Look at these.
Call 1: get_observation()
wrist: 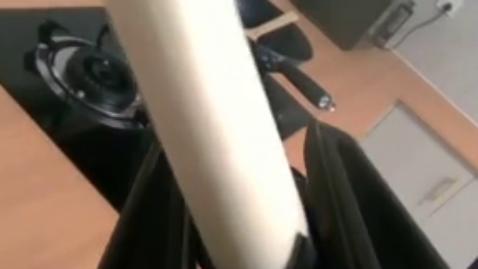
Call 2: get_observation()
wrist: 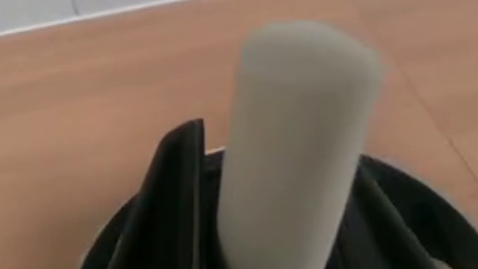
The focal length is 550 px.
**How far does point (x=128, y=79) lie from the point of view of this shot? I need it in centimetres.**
55.3 cm.

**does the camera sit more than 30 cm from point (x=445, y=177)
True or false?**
True.

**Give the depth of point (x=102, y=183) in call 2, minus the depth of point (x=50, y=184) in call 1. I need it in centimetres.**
-15.9 cm.

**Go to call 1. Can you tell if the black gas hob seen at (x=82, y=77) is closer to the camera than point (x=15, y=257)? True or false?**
False.

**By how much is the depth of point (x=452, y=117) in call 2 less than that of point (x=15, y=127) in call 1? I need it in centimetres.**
14.2 cm.

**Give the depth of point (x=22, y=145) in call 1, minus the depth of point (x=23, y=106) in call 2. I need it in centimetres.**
10.0 cm.

